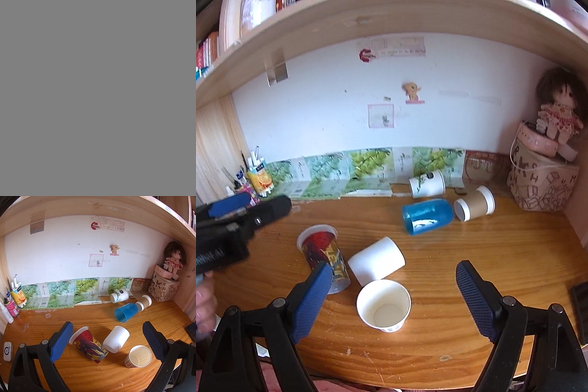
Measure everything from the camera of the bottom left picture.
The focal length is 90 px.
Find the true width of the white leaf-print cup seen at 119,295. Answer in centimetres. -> 5.9 centimetres
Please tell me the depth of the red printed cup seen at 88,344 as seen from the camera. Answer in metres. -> 0.241 metres
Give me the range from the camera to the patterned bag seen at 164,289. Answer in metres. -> 0.503 metres
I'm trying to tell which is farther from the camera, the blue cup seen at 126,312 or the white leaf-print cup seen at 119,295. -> The white leaf-print cup
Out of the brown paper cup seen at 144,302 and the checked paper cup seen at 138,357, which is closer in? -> The checked paper cup
